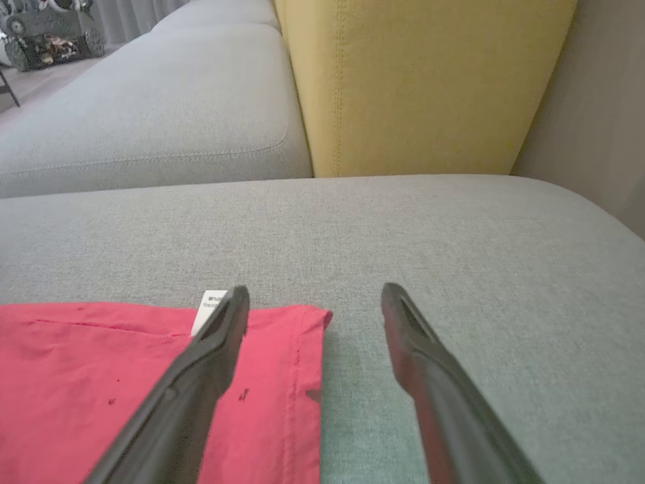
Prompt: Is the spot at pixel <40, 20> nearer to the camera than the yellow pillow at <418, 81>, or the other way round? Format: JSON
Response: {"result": "yellow pillow at <418, 81>"}

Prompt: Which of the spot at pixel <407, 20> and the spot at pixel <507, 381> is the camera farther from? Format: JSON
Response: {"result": "spot at pixel <407, 20>"}

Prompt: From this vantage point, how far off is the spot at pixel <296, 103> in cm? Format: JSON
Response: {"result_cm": 71.2}

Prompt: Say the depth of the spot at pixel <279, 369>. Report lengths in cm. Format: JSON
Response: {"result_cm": 16.8}

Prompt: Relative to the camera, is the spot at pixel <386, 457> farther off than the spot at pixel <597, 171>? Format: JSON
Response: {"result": false}

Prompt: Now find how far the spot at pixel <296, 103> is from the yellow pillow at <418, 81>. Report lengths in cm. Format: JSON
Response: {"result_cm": 35.2}

